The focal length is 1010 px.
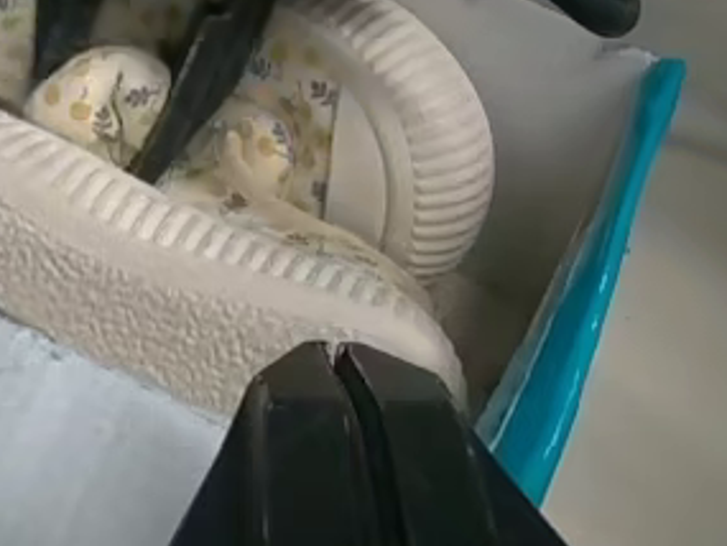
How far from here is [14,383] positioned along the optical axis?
12.7cm

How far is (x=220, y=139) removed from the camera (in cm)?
22.9

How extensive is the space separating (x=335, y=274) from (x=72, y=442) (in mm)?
74

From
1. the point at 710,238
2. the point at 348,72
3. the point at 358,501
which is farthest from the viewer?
the point at 710,238

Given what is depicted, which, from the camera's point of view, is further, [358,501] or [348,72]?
[348,72]

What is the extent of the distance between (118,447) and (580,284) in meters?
0.091

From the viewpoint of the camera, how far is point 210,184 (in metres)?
0.227

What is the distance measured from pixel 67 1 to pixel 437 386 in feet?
0.574

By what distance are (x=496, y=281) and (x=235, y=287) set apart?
0.113 metres

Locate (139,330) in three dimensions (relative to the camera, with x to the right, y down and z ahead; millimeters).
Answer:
(-42, 11, 184)

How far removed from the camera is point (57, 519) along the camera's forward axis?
0.126 meters

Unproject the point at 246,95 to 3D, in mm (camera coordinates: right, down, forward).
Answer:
(-27, -41, 233)

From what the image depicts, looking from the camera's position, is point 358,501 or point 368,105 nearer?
point 358,501

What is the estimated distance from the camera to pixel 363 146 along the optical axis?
0.231 meters

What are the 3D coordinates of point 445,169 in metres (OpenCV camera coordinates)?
(0.018, -0.023, 0.231)

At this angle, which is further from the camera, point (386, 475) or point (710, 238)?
point (710, 238)

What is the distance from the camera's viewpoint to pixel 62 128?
0.210 m

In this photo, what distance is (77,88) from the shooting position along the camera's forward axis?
212 millimetres

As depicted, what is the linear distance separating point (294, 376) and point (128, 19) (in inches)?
6.75

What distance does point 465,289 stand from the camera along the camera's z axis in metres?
0.278

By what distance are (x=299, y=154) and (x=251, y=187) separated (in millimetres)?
14

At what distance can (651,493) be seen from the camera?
0.260m

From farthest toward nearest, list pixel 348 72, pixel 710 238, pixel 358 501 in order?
1. pixel 710 238
2. pixel 348 72
3. pixel 358 501
